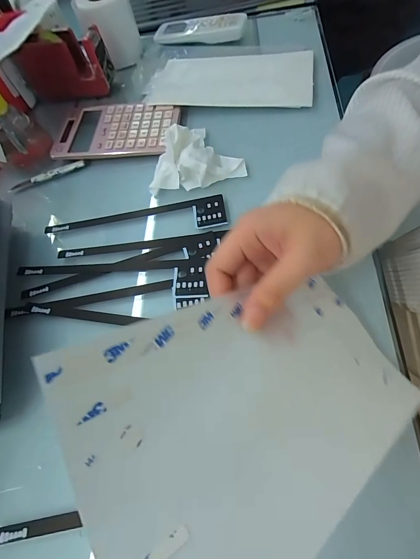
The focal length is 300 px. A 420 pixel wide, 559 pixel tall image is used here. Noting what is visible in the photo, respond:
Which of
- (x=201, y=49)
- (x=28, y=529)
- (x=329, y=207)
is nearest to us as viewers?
(x=329, y=207)

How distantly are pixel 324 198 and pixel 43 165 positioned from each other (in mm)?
431

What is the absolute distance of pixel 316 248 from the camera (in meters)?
0.196

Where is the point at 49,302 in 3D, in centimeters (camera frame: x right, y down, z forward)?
(-17.2, 2.4, 32.5)

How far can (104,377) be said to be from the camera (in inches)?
5.60

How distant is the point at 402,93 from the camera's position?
0.258 m

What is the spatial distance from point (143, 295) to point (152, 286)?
0.041ft

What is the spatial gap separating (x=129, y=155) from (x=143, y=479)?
1.262 ft

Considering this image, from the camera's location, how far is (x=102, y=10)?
1.552 ft

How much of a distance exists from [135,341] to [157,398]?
0.104 feet

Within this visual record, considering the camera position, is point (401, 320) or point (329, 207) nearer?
point (329, 207)

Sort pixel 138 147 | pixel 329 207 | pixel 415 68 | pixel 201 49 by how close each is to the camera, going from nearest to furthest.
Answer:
pixel 329 207
pixel 415 68
pixel 138 147
pixel 201 49

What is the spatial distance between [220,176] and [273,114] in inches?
5.34

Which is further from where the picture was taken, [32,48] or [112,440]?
[32,48]

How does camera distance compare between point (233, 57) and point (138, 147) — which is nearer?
point (138, 147)

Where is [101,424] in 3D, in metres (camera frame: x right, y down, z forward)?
(-0.049, 0.065, 0.136)

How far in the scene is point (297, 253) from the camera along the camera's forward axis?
0.647 feet

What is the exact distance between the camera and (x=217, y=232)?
1.101ft

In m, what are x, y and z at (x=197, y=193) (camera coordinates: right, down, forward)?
(-0.016, -0.105, 0.367)

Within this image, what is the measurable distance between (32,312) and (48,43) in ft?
1.361

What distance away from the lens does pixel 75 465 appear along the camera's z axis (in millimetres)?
126

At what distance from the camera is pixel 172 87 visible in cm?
45.7

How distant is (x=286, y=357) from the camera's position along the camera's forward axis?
21.2 centimetres
